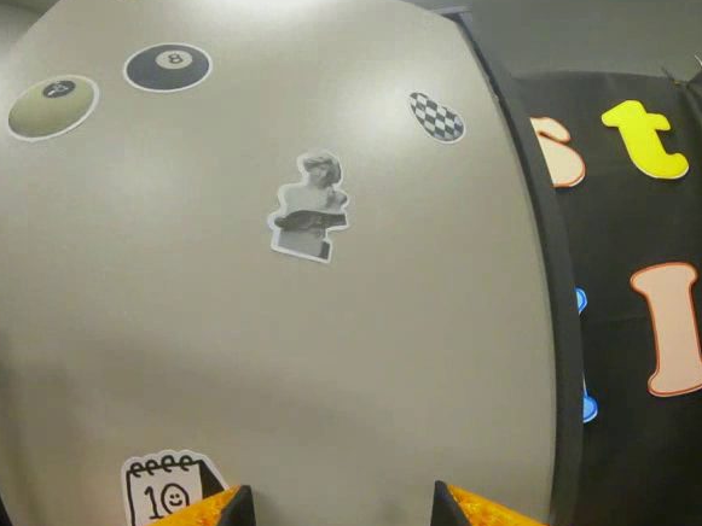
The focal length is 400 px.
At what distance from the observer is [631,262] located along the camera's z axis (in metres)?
0.657

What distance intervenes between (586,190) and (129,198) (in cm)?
88.0

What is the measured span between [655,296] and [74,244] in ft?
2.902

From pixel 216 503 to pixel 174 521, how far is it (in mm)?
19

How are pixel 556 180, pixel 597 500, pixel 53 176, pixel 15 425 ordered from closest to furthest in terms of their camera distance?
pixel 15 425, pixel 53 176, pixel 597 500, pixel 556 180

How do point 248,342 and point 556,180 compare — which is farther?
point 556,180

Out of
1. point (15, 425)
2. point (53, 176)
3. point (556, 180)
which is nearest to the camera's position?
point (15, 425)

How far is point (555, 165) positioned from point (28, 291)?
3.111ft

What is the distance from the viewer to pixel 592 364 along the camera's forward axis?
62.4cm

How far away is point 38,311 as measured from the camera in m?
0.103

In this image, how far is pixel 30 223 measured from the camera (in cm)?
10.9

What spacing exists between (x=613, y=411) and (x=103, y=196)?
0.838 meters

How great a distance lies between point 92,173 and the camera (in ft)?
0.423

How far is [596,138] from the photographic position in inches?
30.41

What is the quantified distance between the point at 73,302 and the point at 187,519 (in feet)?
0.314

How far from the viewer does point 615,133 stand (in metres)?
0.753

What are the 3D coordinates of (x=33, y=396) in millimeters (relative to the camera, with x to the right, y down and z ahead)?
(-112, 46, 93)

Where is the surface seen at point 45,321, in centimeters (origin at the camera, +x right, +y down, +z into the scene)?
(-10.8, 1.8, 10.4)

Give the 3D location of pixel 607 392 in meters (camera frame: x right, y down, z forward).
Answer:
(0.509, 0.260, 0.596)

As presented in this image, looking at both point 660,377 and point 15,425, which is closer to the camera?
point 15,425

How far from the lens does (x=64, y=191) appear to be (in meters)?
0.120

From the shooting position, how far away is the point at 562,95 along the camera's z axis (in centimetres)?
84.7

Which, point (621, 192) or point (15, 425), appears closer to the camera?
point (15, 425)
